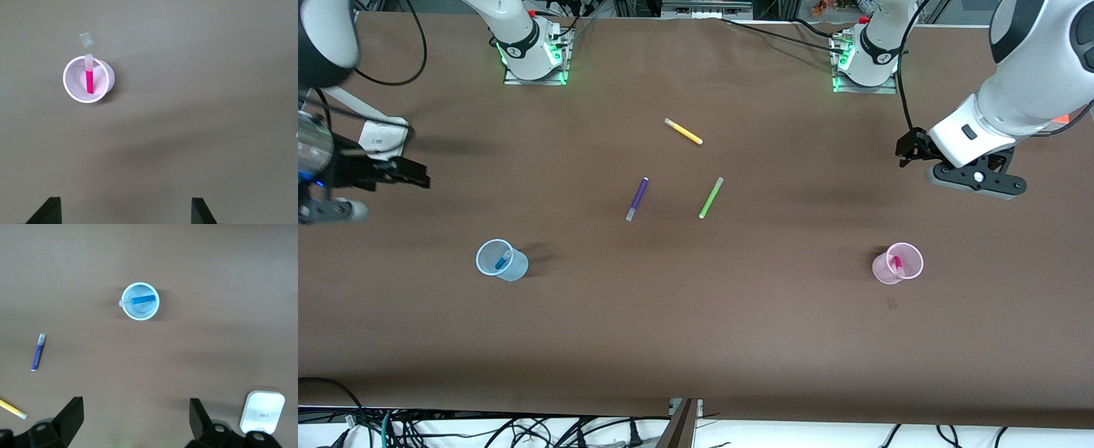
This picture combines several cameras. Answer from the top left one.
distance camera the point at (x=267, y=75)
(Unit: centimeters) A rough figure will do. about 51 centimeters
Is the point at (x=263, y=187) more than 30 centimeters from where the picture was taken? yep
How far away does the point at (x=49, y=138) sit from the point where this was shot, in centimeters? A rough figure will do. about 54 centimeters
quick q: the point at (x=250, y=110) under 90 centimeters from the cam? yep
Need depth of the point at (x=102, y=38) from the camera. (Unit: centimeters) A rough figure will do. about 50 centimeters
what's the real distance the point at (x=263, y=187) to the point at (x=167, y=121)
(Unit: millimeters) about 302 millimeters
